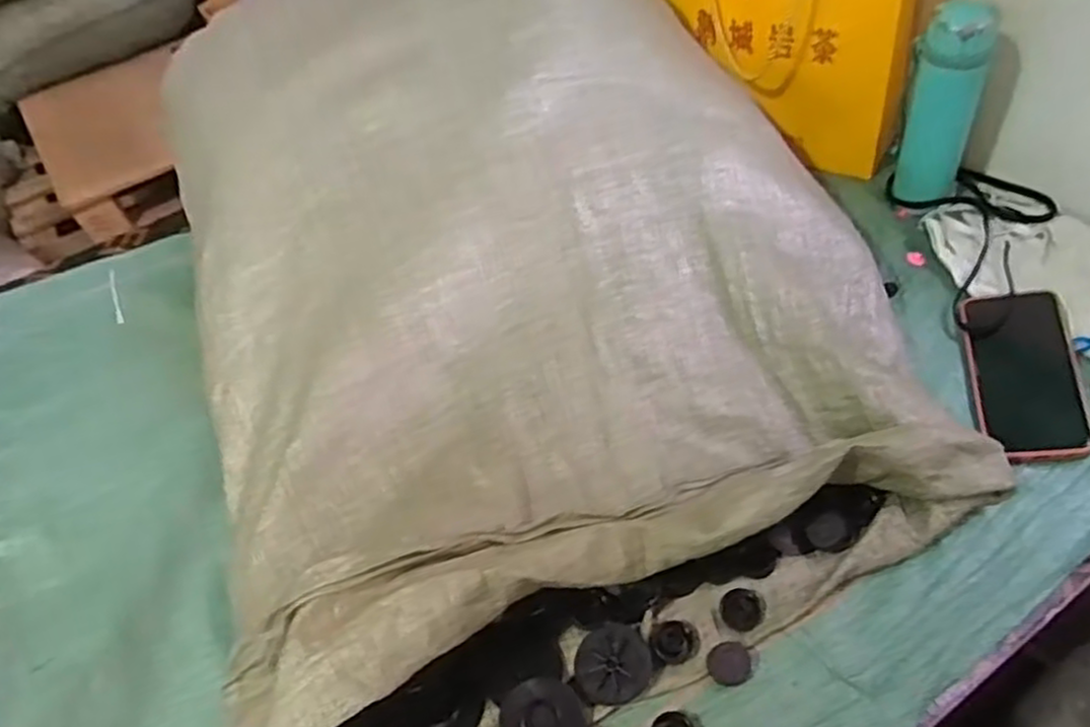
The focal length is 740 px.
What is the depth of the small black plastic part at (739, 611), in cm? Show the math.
Edges: (718, 610), (765, 610)
Physical span ≈ 3.3 cm
Apparent span = 765 − 718 = 47 px
Depth = focal length × physical span / apparent span = 740 × 3.3 / 47 = 52.0 cm
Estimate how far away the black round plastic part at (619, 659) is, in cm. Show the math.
Edges: (612, 622), (612, 707)
Physical span ≈ 5.6 cm
Apparent span = 707 − 622 = 85 px
Depth = focal length × physical span / apparent span = 740 × 5.6 / 85 = 48.8 cm
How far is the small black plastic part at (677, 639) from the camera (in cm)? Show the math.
Edges: (648, 641), (699, 641)
Physical span ≈ 3.5 cm
Apparent span = 699 − 648 = 51 px
Depth = focal length × physical span / apparent span = 740 × 3.5 / 51 = 50.8 cm
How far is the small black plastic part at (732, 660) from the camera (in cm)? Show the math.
Edges: (705, 664), (753, 664)
Physical span ≈ 3.2 cm
Apparent span = 753 − 705 = 48 px
Depth = focal length × physical span / apparent span = 740 × 3.2 / 48 = 49.3 cm
